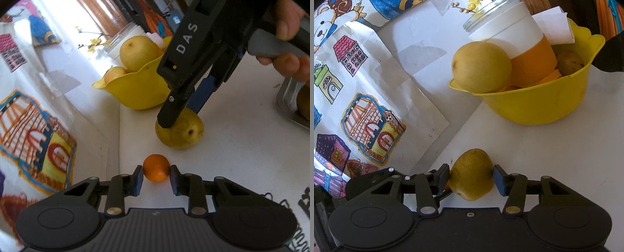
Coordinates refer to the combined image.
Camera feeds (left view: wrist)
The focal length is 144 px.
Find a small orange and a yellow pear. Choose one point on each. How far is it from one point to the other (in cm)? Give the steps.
Small orange: at (156, 167), depth ≈ 14.3 cm
Yellow pear: at (180, 132), depth ≈ 14.7 cm
Gap across the image ≈ 4.4 cm
Depth gap = 14.7 − 14.3 = 0.4 cm
Straight-line distance = √(gap across the image² + depth gap²) = √(4.4² + 0.4²) = 4.4 cm
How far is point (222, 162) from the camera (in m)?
0.144
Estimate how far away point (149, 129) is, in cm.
24.4
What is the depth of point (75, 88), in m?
0.207
